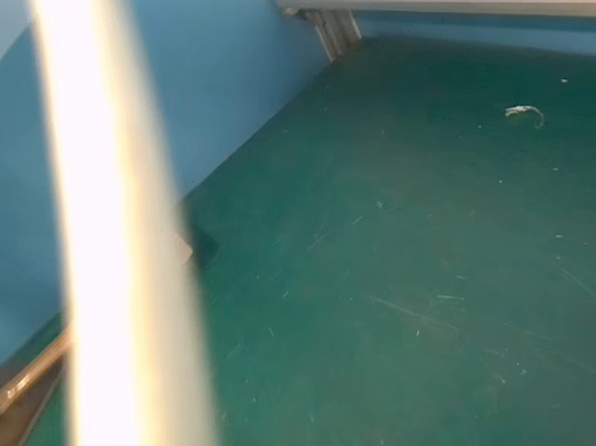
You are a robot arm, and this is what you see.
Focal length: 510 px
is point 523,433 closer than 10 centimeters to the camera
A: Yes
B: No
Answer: B: No
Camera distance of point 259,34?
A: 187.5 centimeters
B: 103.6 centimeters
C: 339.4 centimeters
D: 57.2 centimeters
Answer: D: 57.2 centimeters
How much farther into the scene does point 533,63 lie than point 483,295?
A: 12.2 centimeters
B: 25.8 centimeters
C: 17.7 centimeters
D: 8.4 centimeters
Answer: A: 12.2 centimeters
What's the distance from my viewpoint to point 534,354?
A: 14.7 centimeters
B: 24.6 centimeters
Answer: B: 24.6 centimeters
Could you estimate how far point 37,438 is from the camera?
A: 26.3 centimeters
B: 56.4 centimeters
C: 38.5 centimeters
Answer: C: 38.5 centimeters
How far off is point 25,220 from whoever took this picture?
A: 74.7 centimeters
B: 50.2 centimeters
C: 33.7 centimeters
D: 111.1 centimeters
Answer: B: 50.2 centimeters
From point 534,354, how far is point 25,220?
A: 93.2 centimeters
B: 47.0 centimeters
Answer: B: 47.0 centimeters
